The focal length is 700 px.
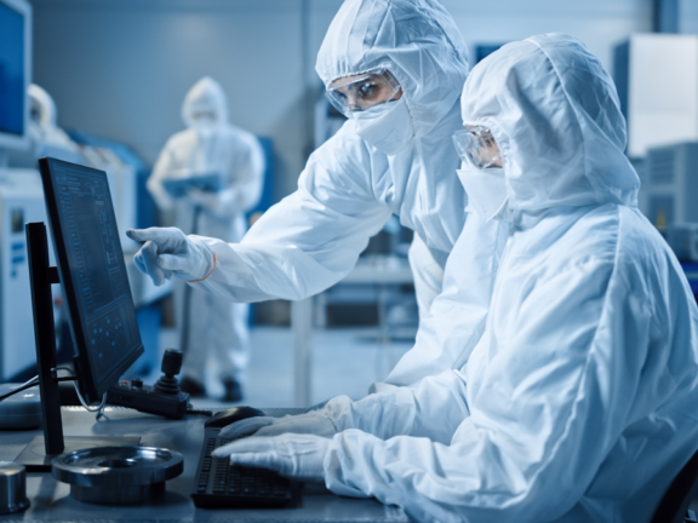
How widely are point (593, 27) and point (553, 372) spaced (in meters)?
5.33

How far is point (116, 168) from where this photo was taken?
3632mm

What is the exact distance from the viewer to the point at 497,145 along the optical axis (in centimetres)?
97

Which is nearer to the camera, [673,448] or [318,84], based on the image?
[673,448]

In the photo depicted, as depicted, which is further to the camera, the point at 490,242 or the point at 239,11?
the point at 239,11

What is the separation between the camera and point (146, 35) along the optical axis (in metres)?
5.38

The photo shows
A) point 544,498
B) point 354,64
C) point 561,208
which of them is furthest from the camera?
point 354,64

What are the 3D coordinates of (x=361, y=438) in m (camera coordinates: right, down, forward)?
(0.02, 0.21, 0.82)

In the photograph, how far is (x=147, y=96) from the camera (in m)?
5.42

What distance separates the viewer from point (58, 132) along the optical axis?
11.2 feet

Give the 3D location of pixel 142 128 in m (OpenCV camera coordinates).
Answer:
(-1.59, -1.02, 5.43)

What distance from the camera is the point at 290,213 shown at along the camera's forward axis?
1520mm

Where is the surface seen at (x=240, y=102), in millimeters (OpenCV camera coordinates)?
(-838, -1235, 5429)

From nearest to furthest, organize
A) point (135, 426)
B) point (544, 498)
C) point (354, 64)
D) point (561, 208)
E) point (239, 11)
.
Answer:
point (544, 498) < point (561, 208) < point (135, 426) < point (354, 64) < point (239, 11)

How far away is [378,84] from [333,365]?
118 inches

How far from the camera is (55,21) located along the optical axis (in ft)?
17.5

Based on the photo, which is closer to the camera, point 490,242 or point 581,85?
point 581,85

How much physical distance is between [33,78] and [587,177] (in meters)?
5.47

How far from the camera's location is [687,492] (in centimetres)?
77

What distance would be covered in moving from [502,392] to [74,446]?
1.95 ft

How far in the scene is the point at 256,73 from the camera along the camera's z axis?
17.8 feet

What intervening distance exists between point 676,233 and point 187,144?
2.61 metres

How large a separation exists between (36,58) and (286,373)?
3265mm
